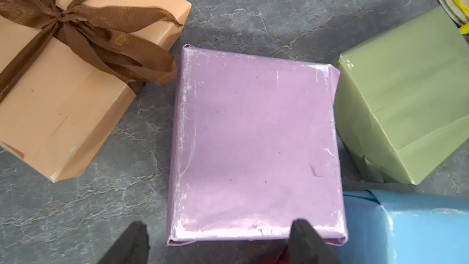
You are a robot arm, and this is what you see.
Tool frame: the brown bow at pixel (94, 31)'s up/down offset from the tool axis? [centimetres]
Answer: 4.4 centimeters up.
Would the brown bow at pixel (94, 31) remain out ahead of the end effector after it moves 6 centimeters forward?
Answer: yes
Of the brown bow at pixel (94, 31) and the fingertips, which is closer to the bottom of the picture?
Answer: The fingertips are nearer the bottom of the picture than the brown bow at pixel (94, 31).
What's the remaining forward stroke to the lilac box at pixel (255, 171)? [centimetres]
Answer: 7.5 centimeters in the pointing direction.
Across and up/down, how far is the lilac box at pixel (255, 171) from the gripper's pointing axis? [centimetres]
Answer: It's 3.1 centimeters right and 3.9 centimeters down in the gripper's frame.
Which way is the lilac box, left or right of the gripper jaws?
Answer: That's right.
